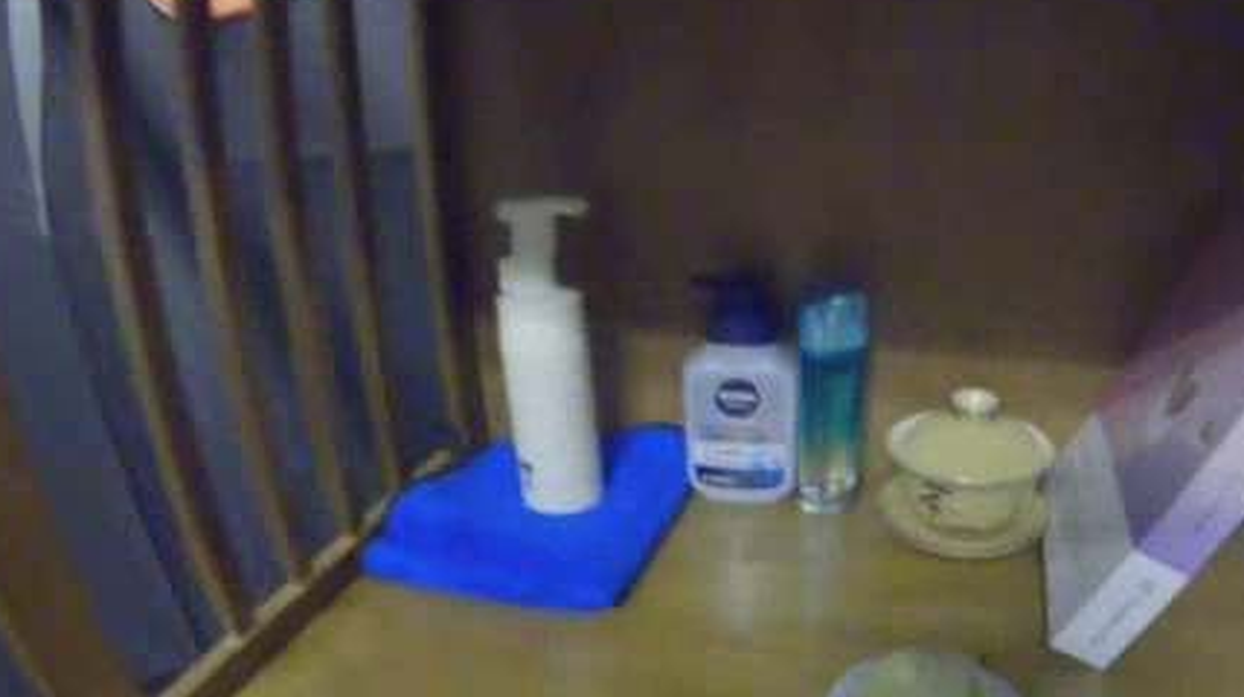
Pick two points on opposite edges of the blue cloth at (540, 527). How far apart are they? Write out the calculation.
True size ~ 15.9 cm
Edge pixels: (367, 546), (677, 512)
Size in the image = sqrt((677 - 367)**2 + (546 - 512)**2) = 312 px
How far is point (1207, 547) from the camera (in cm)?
32.9
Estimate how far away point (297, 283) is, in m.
0.387
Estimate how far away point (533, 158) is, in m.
0.488
